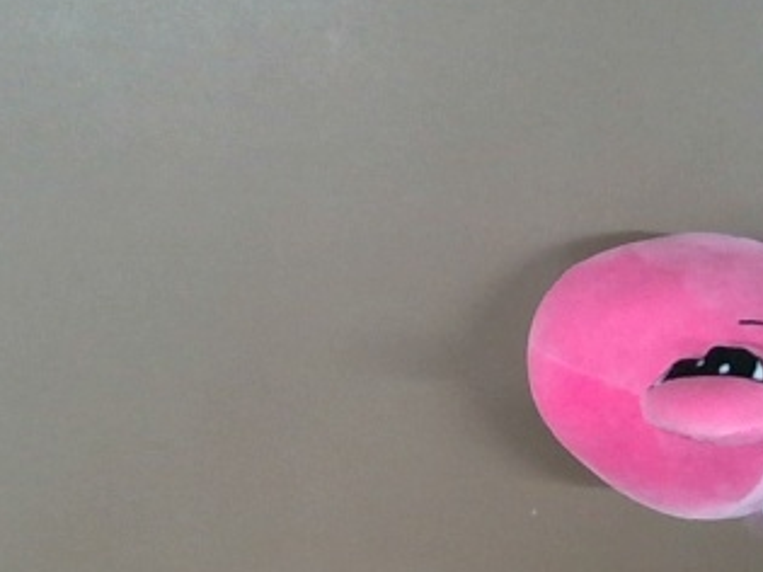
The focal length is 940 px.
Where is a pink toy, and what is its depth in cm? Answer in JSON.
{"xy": [706, 367], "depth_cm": 41.8}
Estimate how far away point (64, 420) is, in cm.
63.8
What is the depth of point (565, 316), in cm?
51.4
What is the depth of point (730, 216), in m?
0.56
